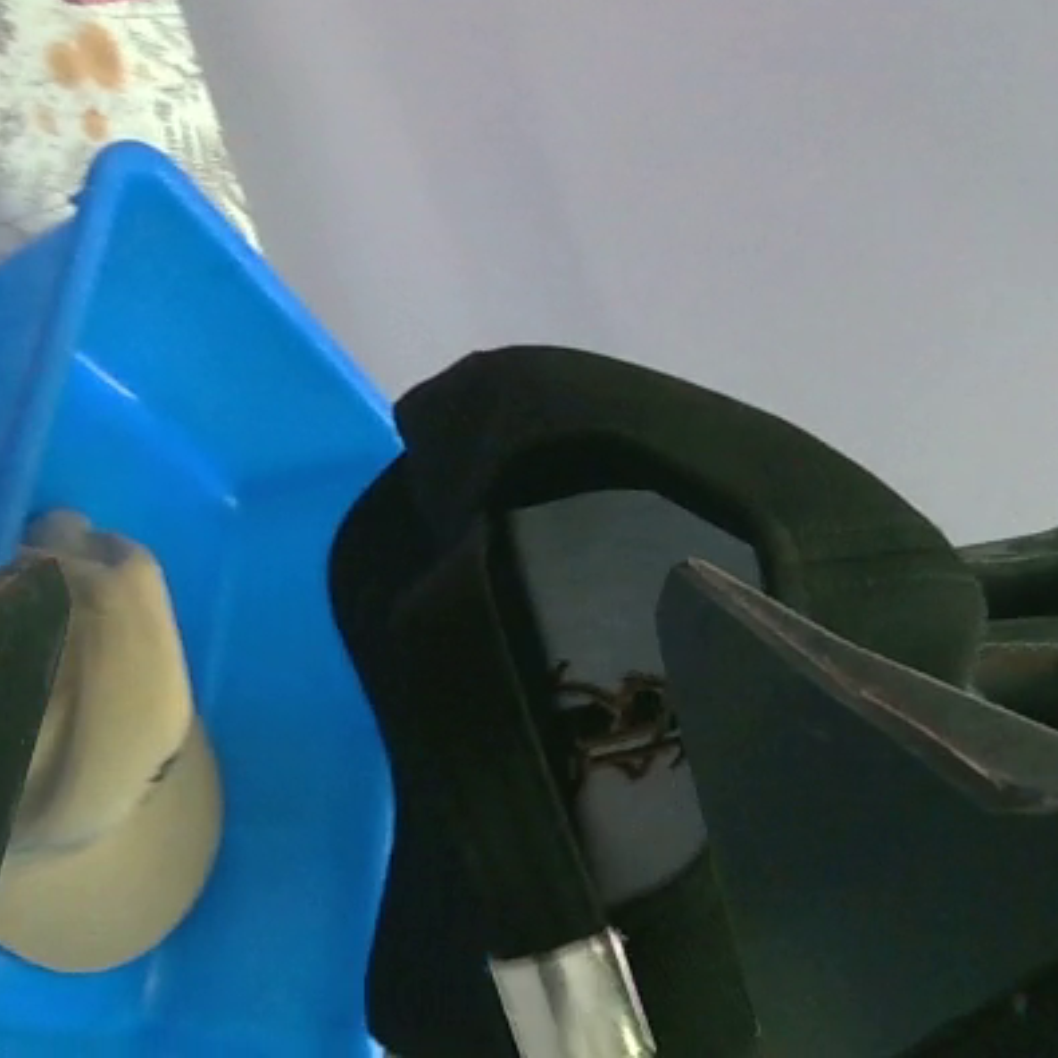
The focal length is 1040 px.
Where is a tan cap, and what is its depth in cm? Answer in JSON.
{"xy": [95, 767], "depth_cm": 42.5}
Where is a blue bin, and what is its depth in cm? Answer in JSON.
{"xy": [111, 376], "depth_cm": 60.9}
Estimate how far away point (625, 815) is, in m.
0.176
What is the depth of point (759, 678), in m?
0.110
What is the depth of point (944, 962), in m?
0.075
